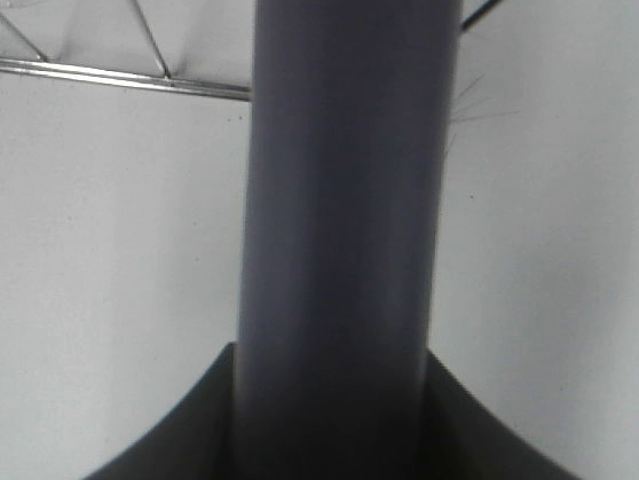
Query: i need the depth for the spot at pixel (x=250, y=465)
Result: around 8.6 centimeters
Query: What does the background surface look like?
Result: It is a plain, pale whitish-grey surface with small dark specks and a few scratch-like marks.
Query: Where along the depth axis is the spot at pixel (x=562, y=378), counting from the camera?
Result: around 24.8 centimeters
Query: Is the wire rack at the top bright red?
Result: No, the wire rack is a silvery metal color.
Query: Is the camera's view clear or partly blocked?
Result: Partly blocked
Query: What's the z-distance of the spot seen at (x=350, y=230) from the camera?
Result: around 8.3 centimeters
